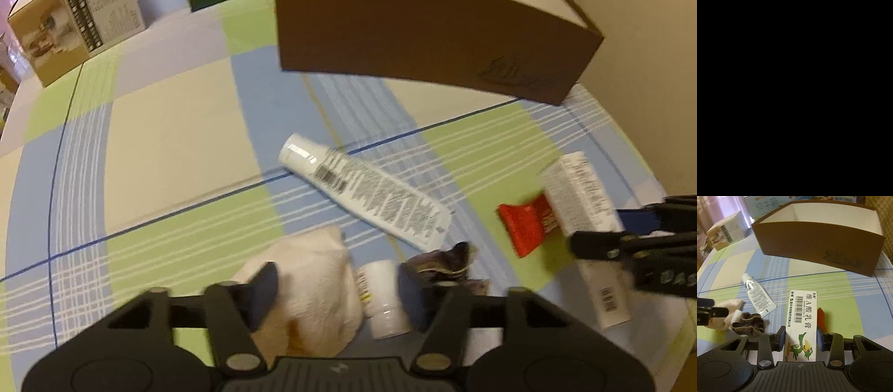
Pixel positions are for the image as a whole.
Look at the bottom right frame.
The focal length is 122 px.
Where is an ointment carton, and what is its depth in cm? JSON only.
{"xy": [801, 323], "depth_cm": 13.4}
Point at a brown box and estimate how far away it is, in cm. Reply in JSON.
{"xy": [816, 247], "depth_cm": 26.5}
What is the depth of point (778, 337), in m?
0.102
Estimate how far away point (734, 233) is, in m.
0.457
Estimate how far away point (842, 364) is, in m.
0.057
